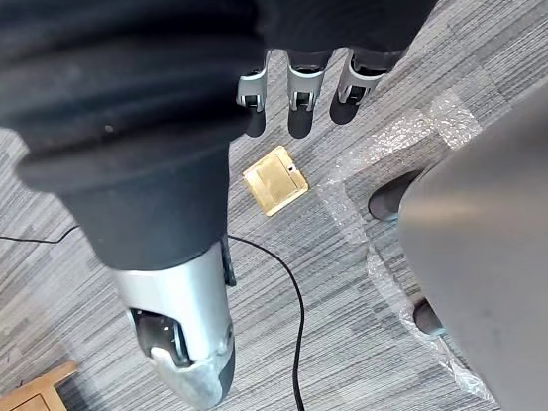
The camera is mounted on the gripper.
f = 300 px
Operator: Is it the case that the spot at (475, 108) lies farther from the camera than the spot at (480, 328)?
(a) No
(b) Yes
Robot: b
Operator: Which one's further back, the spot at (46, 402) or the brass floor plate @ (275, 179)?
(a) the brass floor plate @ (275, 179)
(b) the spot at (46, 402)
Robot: b
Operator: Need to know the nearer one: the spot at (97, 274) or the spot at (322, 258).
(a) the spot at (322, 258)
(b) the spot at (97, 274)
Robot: a
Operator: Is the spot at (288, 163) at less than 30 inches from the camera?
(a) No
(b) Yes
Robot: b
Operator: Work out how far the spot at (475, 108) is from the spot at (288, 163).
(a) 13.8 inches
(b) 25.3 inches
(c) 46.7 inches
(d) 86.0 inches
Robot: a
